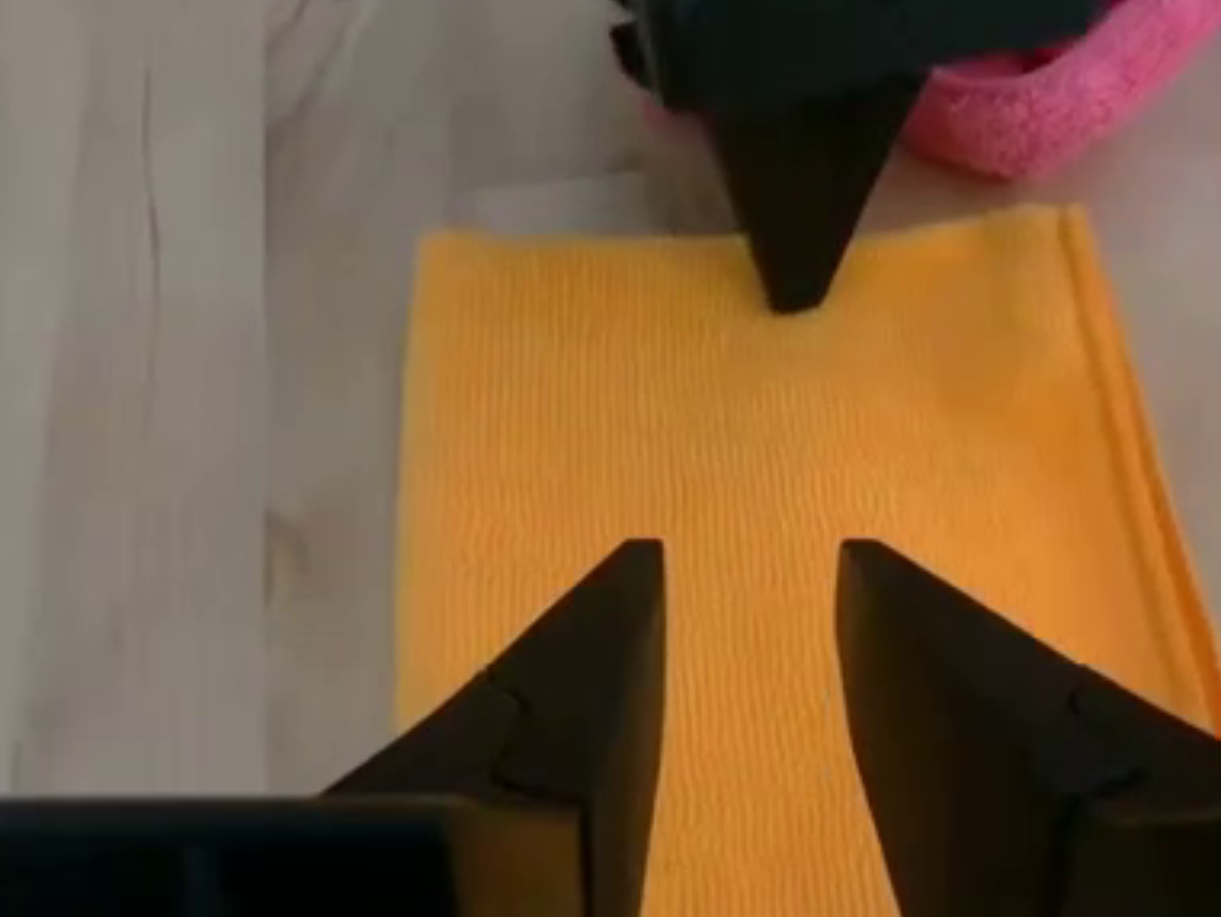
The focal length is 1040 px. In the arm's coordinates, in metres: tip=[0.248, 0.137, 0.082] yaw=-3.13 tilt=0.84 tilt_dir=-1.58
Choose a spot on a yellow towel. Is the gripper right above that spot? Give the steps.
Yellow towel: at (914, 421)
Spot straight below the gripper: (707, 740)
Gap right in the image ≈ 0.048 m
Gap up in the image ≈ 0.070 m
Image right, in the arm's axes = (cos(yaw), sin(yaw)) = (cos(-3.13), sin(-3.13)) = (-1.000, -0.012)
Image up, in the arm's axes = (-sin(yaw), cos(yaw)) = (0.012, -1.000)
Move = gap right × image right + gap up × image up = 0.048 × (-1.000, -0.012) + 0.070 × (0.012, -1.000) = (-0.047, -0.071) m
New position = tip + move = (0.248, 0.137) + (-0.047, -0.071) = (0.201, 0.066) m
Length of the move = √((-0.047)² + (-0.071)²) = 0.085 m
Lined up (within 0.02 m)? 0.085 ≥ 0.02, so no
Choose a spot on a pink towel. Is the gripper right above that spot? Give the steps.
Pink towel: at (1014, 110)
Spot straight below the gripper: (707, 740)
Gap right in the image ≈ 0.071 m
Gap up in the image ≈ 0.135 m
Image right, in the arm's axes = (cos(yaw), sin(yaw)) = (cos(-3.13), sin(-3.13)) = (-1.000, -0.012)
Image up, in the arm's axes = (-sin(yaw), cos(yaw)) = (0.012, -1.000)
Move = gap right × image right + gap up × image up = 0.071 × (-1.000, -0.012) + 0.135 × (0.012, -1.000) = (-0.069, -0.136) m
New position = tip + move = (0.248, 0.137) + (-0.069, -0.136) = (0.179, 0.001) m
Length of the move = √((-0.069)² + (-0.136)²) = 0.153 m
Lined up (within 0.02 m)? 0.153 ≥ 0.02, so no
